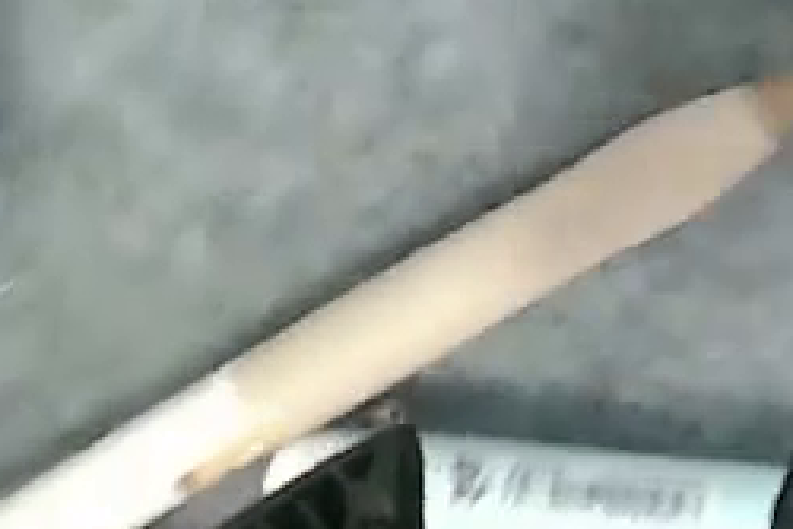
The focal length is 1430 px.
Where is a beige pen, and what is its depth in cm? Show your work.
Location: (648, 182)
Endpoints: (246, 351), (297, 436)
Size in the image = √((297 − 246)² + (436 − 351)²) = 99 px
Actual size ≈ 1.1 cm
Distance = focal length × actual size ÷ size in the image = 1430 × 1.1 ÷ 99 = 15.9 cm
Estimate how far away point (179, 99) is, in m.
0.157
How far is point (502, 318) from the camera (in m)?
0.156
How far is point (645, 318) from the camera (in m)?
0.156
